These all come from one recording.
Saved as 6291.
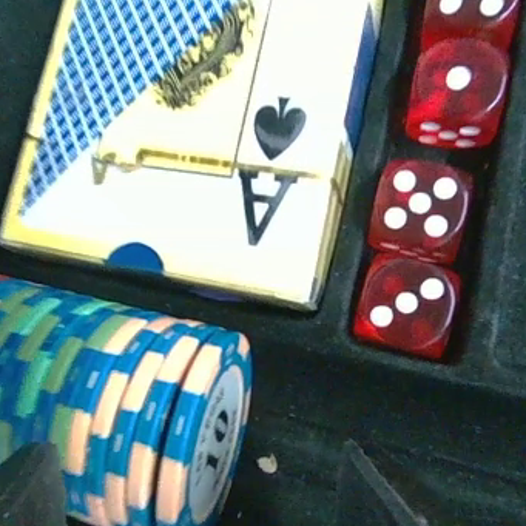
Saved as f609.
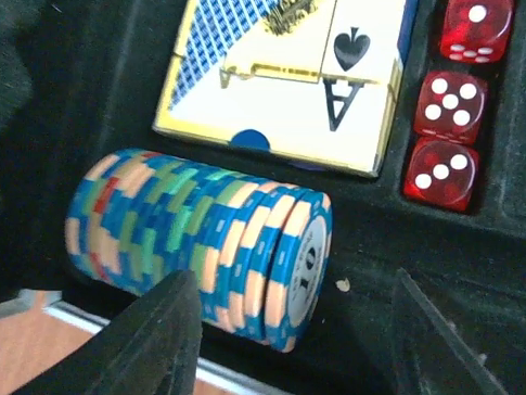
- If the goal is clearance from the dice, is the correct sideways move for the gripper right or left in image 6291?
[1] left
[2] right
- [1] left
